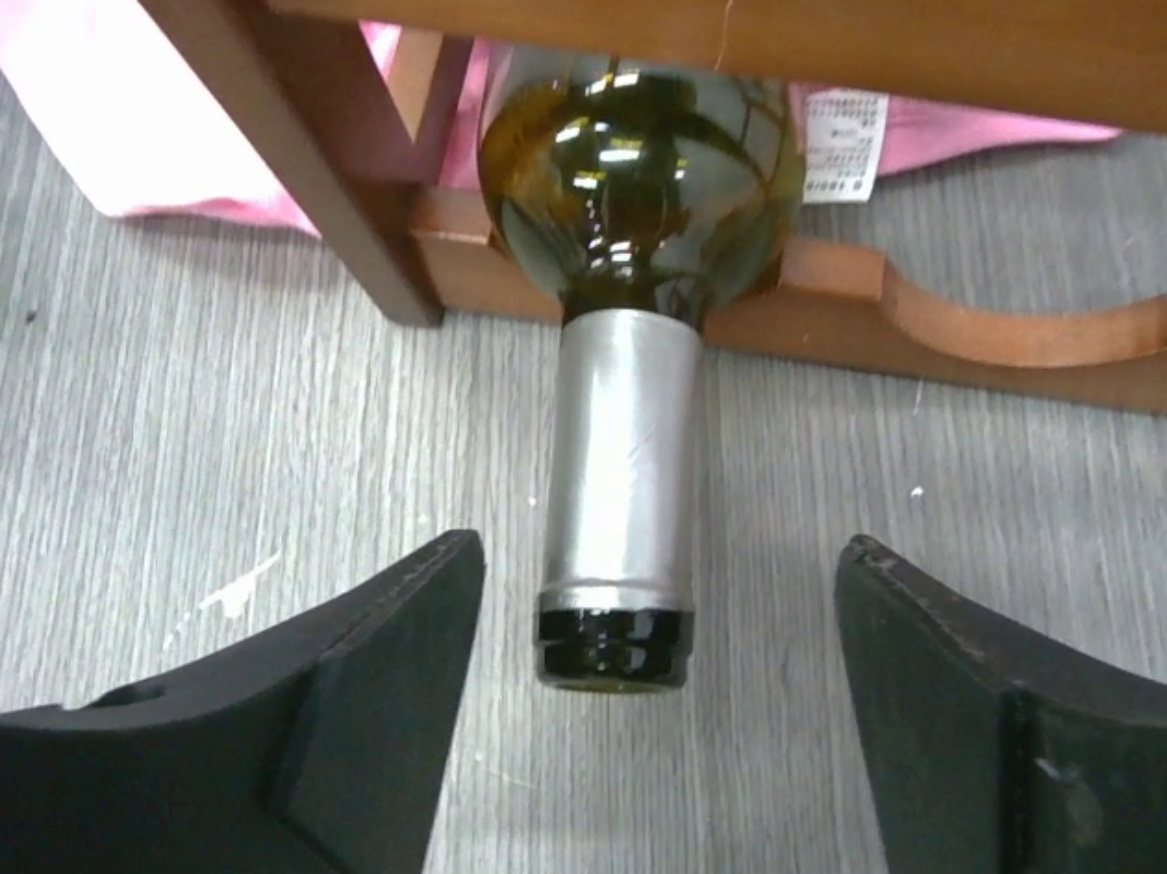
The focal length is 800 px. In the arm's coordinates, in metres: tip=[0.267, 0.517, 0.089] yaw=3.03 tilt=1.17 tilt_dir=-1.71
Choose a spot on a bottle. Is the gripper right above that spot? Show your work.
Bottle: pixel (636, 156)
Going straight down, the gripper lands at: (652, 551)
Offset right in the image ≈ -0.004 m
Offset up in the image ≈ 0.071 m
Image right, in the arm's axes = (cos(yaw), sin(yaw)) = (cos(3.03), sin(3.03)) = (-0.994, 0.111)
Image up, in the arm's axes = (-sin(yaw), cos(yaw)) = (-0.111, -0.994)
Move = offset right · image right + offset up · image up = -0.004 · (-0.994, 0.111) + 0.071 · (-0.111, -0.994) = (-0.004, -0.071) m
New position = tip + move = (0.267, 0.517) + (-0.004, -0.071) = (0.263, 0.446) m
Length of the move = √((-0.004)² + (-0.071)²) = 0.071 m
Lined up (within 0.02 m)? 0.071 ≥ 0.02, so no
